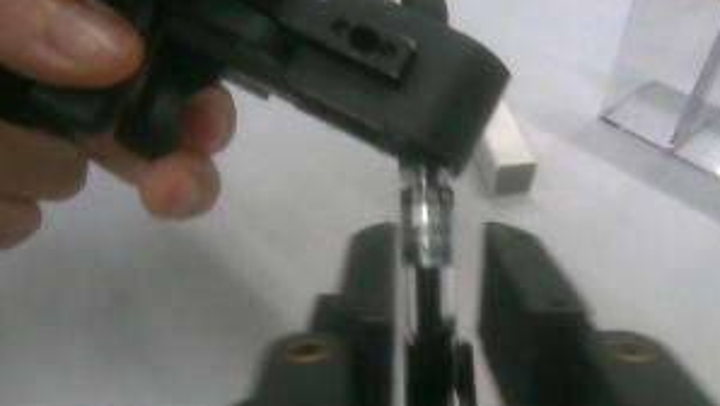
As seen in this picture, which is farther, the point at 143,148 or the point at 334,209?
the point at 334,209

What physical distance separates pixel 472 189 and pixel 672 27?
0.112 m

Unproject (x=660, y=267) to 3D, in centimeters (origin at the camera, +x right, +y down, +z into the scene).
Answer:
(12.3, 2.6, 20.5)

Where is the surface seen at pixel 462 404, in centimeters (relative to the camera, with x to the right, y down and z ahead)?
(1.8, 3.5, 8.8)

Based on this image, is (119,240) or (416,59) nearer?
(416,59)

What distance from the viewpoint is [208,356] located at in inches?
7.46

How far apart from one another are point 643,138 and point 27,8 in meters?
0.260

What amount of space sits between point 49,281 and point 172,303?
0.054 m

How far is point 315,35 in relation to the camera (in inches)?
4.20

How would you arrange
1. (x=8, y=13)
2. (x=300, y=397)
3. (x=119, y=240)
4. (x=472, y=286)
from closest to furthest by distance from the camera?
(x=300, y=397)
(x=8, y=13)
(x=472, y=286)
(x=119, y=240)

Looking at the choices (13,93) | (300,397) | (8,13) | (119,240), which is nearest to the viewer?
(300,397)

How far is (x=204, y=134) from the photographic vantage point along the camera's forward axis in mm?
144

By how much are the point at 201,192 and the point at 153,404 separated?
3.28 inches

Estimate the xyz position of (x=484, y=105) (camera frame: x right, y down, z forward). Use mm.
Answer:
(26, -20, 109)

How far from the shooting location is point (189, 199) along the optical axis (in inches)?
5.49

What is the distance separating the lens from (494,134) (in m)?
0.240

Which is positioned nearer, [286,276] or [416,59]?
[416,59]

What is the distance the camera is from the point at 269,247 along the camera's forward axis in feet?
0.739

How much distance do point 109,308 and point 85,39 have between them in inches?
5.13

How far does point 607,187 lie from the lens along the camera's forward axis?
0.241m

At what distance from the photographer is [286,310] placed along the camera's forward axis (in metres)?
0.202

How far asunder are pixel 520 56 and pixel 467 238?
6.34 inches

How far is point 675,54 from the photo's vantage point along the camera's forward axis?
229mm
